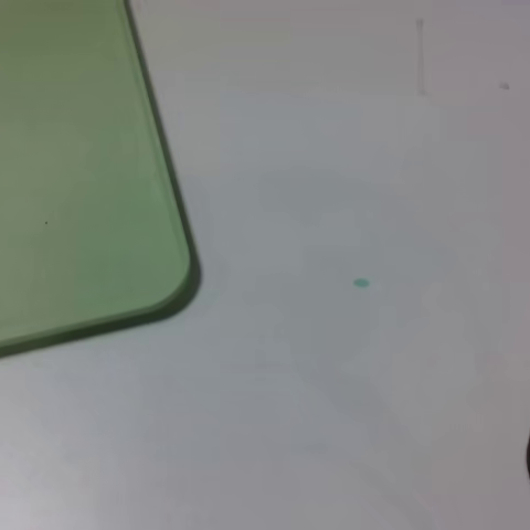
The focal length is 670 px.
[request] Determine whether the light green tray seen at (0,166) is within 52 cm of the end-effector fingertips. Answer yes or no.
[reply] Yes.
